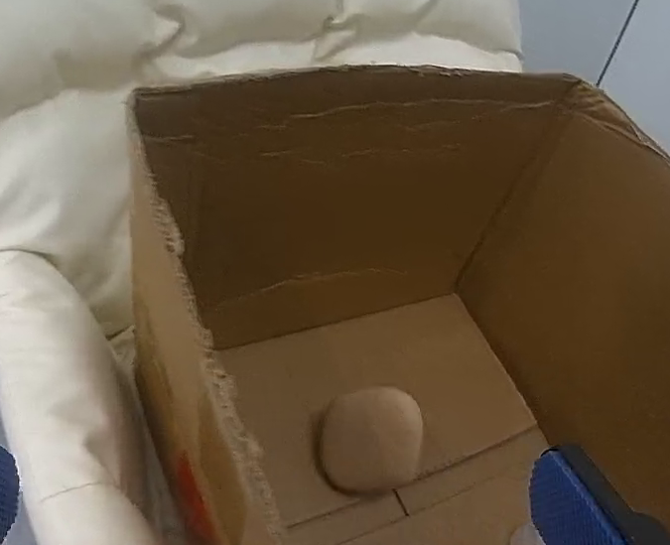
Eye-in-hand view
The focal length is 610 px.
What's the 3D distance point (559, 333) to point (538, 142) (mm)? Roughly is fine. Number only.
Answer: 131
How far does the camera sit from point (46, 169) (mm)? Roughly is fine. Number only.
Answer: 322
Is point (324, 350) more than 800 mm from where the picture was taken? (Y/N)
Answer: N
Camera distance of point (538, 142) (mm)? Roughly is fine. Number only.
Answer: 379
Please report the distance between the lens and point (110, 6). Answer in mm. Roughly is fine. Number only.
Answer: 338
I wonder if point (467, 217) is further away from the camera than point (298, 101). (Y/N)
Answer: Y
